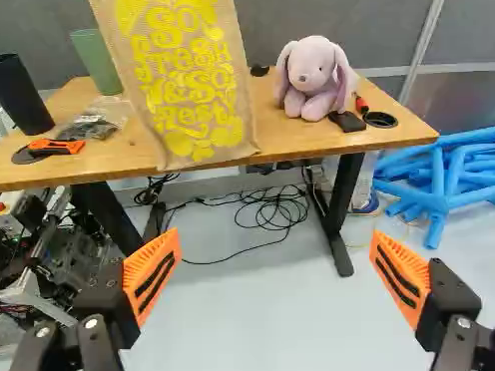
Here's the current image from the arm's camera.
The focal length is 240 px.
<question>Where along the depth axis is the dark cup at (14, 96), counting from the camera? (in centimetres) Format: JSON</question>
<answer>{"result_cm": 51}</answer>
<question>Would the plush bunny make it through a 43 cm-wide passage? Format: JSON</question>
<answer>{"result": true}</answer>
